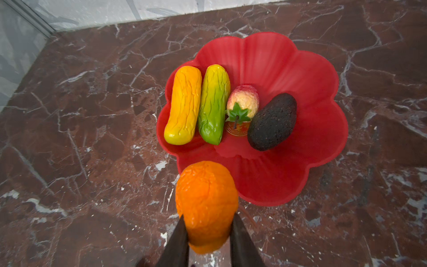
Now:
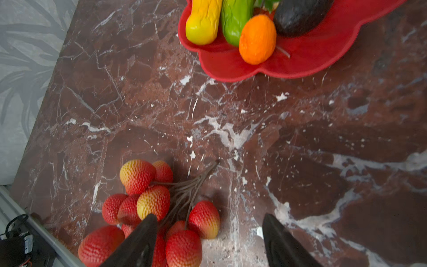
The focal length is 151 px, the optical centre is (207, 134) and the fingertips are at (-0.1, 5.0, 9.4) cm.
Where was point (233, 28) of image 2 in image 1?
[208, 131]
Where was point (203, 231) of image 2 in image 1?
out of view
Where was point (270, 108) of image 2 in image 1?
[243, 210]
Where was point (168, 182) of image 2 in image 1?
out of view
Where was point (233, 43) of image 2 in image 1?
[208, 142]
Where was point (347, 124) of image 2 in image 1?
[306, 235]
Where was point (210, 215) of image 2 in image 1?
out of view
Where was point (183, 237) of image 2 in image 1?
out of view
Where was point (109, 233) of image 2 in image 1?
out of view
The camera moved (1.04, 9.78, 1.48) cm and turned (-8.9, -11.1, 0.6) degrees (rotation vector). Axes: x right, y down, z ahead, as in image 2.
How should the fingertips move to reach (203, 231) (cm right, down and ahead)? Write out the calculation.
Same point in image 1: out of view, so can't triangulate
Depth: about 16.8 cm
Right of the camera: about -0.5 cm
Down from the camera: about 10.2 cm
Offset = (right, down, depth) - fingertips = (-0.5, 10.2, 16.8) - (-0.1, 5.0, 9.4) = (-0.4, 5.2, 7.4) cm
Is that point where the fingertips would close? no
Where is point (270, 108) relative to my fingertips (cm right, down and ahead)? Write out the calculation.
Same point in image 1: (243, 210)
Lens distortion: small, but non-square pixels can throw off triangulation
Depth: about 19.6 cm
Right of the camera: about 8.1 cm
Down from the camera: about -3.1 cm
Offset = (right, down, depth) - fingertips = (8.1, -3.1, 19.6) - (-0.1, 5.0, 9.4) = (8.2, -8.1, 10.2) cm
Is that point where the fingertips would close? no
